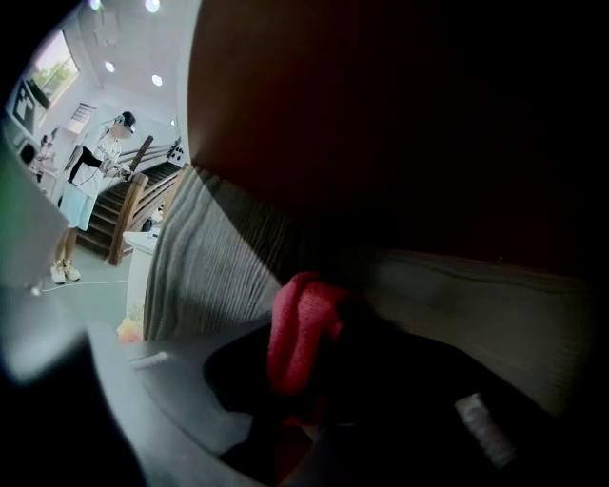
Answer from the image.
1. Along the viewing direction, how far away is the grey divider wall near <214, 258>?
The depth is 7.2 centimeters.
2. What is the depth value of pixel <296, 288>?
Estimated at 8.5 centimeters.
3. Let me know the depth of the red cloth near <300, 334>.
About 7.4 centimeters from the camera.
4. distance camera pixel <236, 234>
It's roughly 7.8 centimeters from the lens.
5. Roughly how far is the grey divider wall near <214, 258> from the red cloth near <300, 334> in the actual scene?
Just about 6.5 centimeters.
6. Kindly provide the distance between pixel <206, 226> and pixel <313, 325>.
Close to 8.0 centimeters.
